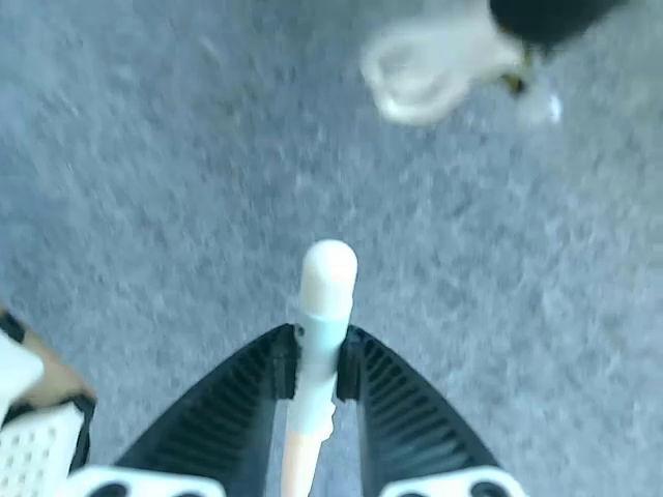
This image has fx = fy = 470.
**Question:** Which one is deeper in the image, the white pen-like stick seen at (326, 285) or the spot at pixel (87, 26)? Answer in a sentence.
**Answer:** The farther one is the spot at pixel (87, 26).

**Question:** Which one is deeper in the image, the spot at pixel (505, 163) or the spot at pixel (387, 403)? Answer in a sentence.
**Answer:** The farther one is the spot at pixel (505, 163).

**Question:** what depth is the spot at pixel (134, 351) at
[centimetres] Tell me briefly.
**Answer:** Looks like 23.7 centimetres.

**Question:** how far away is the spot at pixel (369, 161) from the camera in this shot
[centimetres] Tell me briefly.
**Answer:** About 23.1 centimetres from the camera.

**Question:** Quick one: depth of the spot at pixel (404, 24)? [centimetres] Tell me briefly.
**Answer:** Close to 22.6 centimetres.

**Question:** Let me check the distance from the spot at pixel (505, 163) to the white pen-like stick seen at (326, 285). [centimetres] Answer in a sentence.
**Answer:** It's about 15.5 centimetres.

